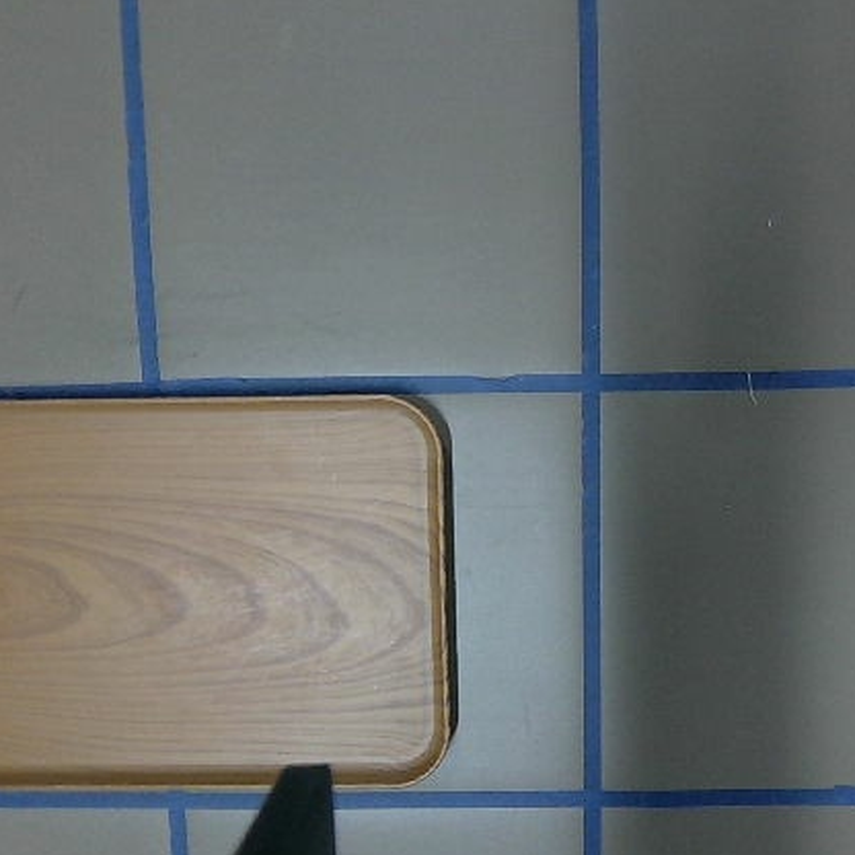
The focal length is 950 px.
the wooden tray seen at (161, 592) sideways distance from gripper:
left by 23.0 centimetres
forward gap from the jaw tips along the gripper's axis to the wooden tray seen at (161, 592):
37.4 centimetres
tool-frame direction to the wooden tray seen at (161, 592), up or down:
down
